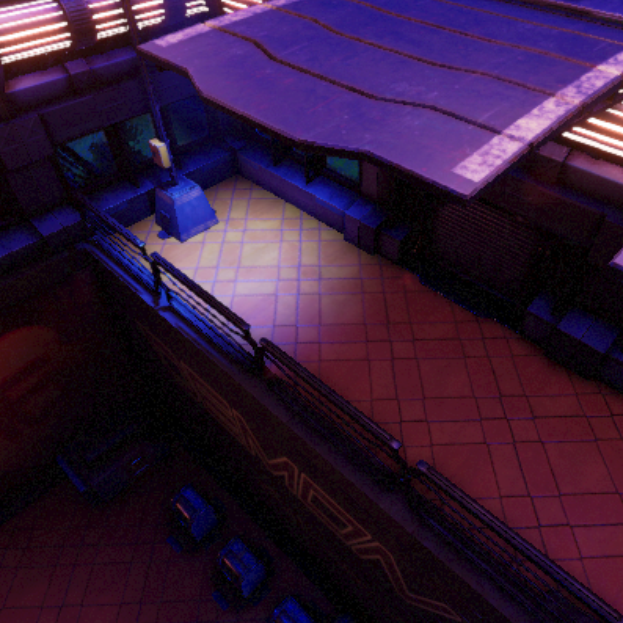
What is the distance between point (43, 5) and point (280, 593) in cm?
1241

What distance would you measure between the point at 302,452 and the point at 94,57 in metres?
8.63

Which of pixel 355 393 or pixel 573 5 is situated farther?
pixel 355 393

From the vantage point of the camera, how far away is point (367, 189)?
35.7 feet

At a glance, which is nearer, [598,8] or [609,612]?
[609,612]

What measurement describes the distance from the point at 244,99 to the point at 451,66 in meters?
1.96

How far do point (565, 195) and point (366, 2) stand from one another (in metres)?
3.87

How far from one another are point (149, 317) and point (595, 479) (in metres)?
8.61

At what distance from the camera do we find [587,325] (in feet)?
27.1

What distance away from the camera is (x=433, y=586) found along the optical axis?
23.3 feet

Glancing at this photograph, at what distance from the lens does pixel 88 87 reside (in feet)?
33.7

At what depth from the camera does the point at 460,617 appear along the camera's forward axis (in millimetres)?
7001

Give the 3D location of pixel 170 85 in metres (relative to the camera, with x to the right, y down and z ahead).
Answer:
(-3.01, -4.88, 11.19)

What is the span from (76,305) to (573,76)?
436 inches

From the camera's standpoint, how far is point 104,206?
38.1 ft

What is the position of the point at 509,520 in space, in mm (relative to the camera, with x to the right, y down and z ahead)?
(2831, 2977, 6922)

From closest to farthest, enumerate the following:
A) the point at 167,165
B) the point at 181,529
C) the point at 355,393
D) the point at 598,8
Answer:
the point at 598,8 < the point at 355,393 < the point at 167,165 < the point at 181,529

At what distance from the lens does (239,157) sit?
1324 centimetres

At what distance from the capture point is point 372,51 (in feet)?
16.4

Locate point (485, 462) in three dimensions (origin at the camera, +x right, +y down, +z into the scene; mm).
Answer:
(2712, 2335, 7560)

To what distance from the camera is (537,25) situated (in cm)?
545

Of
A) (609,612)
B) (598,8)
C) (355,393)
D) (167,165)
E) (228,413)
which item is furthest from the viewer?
(167,165)

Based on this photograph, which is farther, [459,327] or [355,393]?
[459,327]
